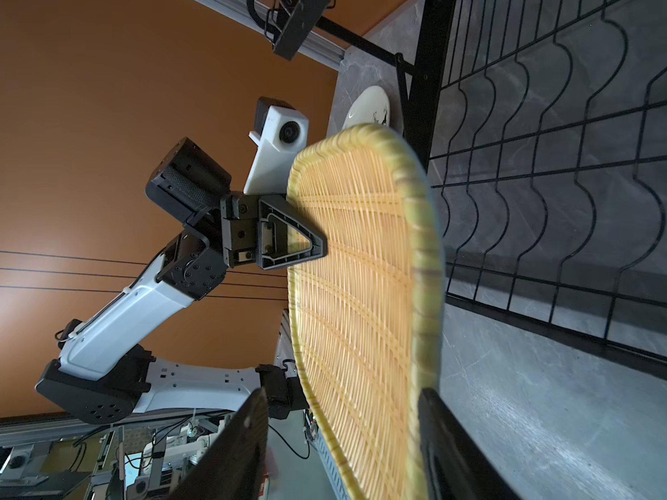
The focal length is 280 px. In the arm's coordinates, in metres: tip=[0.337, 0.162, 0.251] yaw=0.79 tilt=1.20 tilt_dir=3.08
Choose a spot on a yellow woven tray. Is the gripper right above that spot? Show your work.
Yellow woven tray: at (364, 296)
Going straight down, the gripper lands at: (623, 372)
Offset right in the picture ≈ -0.058 m
Offset up in the picture ≈ 0.045 m
Picture right, in the arm's axes = (cos(yaw), sin(yaw)) = (cos(0.79), sin(0.79)) = (0.704, 0.710)
Picture up, in the arm's axes = (-sin(yaw), cos(yaw)) = (-0.710, 0.704)
Move = offset right · picture right + offset up · picture up = -0.058 · (0.704, 0.710) + 0.045 · (-0.710, 0.704) = (-0.073, -0.010) m
New position = tip + move = (0.337, 0.162) + (-0.073, -0.010) = (0.264, 0.152) m
Length of the move = √((-0.073)² + (-0.010)²) = 0.074 m
Lined up (within 0.02 m)? 0.074 ≥ 0.02, so no
